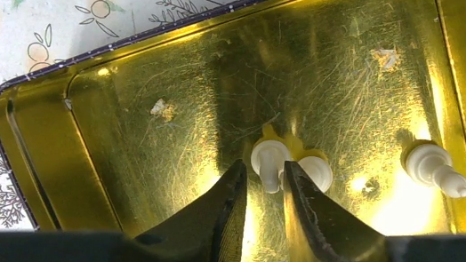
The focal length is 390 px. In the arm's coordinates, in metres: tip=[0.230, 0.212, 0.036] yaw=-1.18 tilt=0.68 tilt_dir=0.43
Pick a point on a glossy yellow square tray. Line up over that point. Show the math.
Glossy yellow square tray: at (357, 60)
Where the gripper would land: (267, 160)
Error right in the picture ≈ 0.039 m
Error up in the picture ≈ 0.040 m
Picture right, in the arm's axes = (cos(yaw), sin(yaw)) = (cos(-1.18), sin(-1.18)) = (0.381, -0.925)
Picture up, in the arm's axes = (-sin(yaw), cos(yaw)) = (0.925, 0.381)
Move = error right × picture right + error up × picture up = 0.039 × (0.381, -0.925) + 0.040 × (0.925, 0.381) = (0.052, -0.021) m
Goal = tip + move = (0.230, 0.212) + (0.052, -0.021) = (0.282, 0.191) m
Length of the move = √(0.052² + (-0.021)²) = 0.056 m
Lined up already (within 0.02 m)? 0.056 ≥ 0.02, so no
